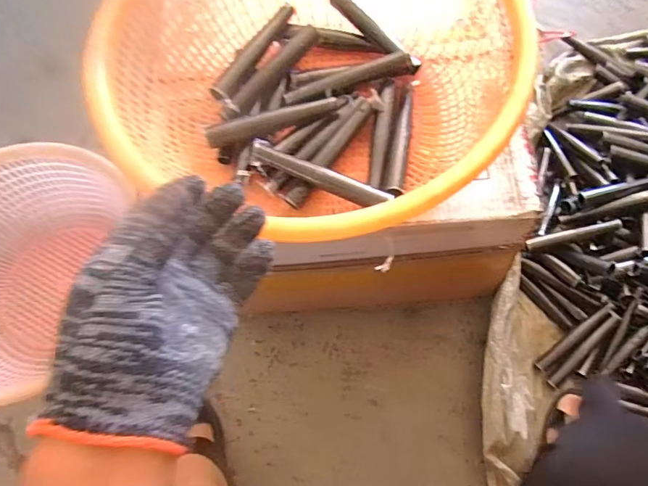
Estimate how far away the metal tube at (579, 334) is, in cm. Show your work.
Edge pixels: (537, 370), (610, 307)
Physical size ≈ 15.2 cm
Apparent size = √((610 - 537)² + (370 - 307)²) = 96 px
Focal length ≈ 440 px
Distance = focal length · physical size / apparent size = 440 · 15.2 / 96 = 69.7 cm
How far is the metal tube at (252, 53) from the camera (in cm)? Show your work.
Edge pixels: (290, 5), (216, 99)
Physical size ≈ 13.9 cm
Apparent size = √((290 - 216)² + (99 - 5)²) = 120 px
Distance = focal length · physical size / apparent size = 440 · 13.9 / 120 = 51.0 cm
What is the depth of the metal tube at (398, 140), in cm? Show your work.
Edge pixels: (410, 86), (391, 194)
Physical size ≈ 12.3 cm
Apparent size = √((410 - 391)² + (194 - 86)²) = 110 px
Distance = focal length · physical size / apparent size = 440 · 12.3 / 110 = 49.2 cm
